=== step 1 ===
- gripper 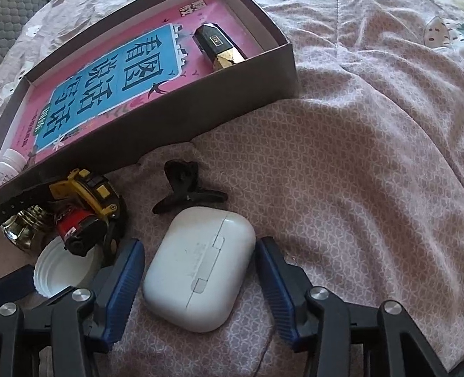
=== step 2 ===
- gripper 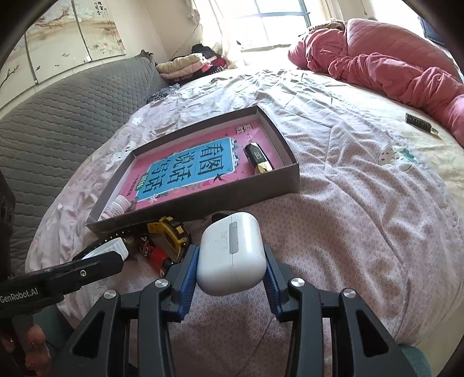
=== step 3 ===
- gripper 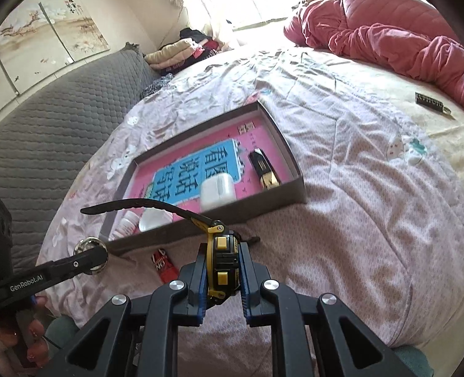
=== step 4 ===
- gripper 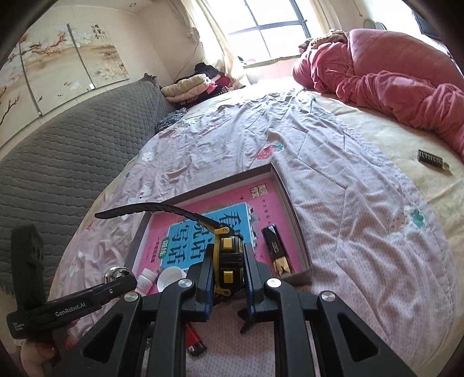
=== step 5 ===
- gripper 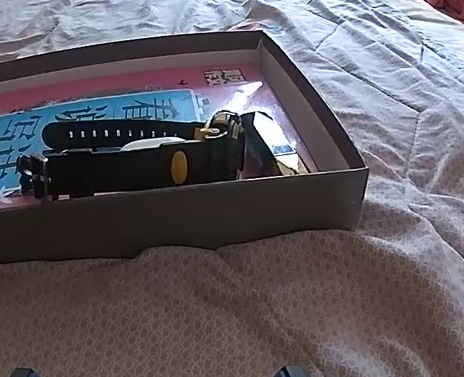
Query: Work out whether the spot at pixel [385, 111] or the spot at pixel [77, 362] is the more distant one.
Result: The spot at pixel [385, 111]
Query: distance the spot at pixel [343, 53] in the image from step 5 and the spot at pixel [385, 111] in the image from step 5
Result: 4.9 inches
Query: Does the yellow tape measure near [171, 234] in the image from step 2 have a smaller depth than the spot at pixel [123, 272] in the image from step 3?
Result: Yes
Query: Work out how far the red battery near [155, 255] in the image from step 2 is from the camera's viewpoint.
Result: 6.7 inches
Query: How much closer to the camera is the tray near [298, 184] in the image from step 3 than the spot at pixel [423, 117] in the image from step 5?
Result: 5.7 inches
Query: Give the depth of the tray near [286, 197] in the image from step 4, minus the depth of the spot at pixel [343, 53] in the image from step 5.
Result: -6.2 inches
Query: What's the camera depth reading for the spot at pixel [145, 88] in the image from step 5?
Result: 13.6 inches
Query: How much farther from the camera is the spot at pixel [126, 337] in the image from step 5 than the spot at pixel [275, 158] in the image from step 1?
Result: 1.4 inches
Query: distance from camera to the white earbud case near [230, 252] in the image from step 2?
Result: 3.8 inches
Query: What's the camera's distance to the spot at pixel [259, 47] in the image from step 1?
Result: 6.6 inches
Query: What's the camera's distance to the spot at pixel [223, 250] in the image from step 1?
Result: 4.3 inches
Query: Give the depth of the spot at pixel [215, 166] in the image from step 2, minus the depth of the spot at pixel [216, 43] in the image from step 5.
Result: -4.9 inches
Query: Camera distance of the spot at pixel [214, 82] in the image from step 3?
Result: 25.6 inches
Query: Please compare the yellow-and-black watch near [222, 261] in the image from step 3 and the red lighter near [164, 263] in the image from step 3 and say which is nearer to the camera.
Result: The yellow-and-black watch
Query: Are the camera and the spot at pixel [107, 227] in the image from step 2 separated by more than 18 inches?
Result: No
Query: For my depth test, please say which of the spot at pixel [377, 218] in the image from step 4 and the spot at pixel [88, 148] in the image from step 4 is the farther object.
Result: The spot at pixel [88, 148] in the image from step 4
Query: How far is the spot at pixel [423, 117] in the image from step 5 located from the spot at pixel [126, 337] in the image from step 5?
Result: 10.7 inches
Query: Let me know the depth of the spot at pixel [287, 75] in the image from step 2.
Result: 23.0 inches
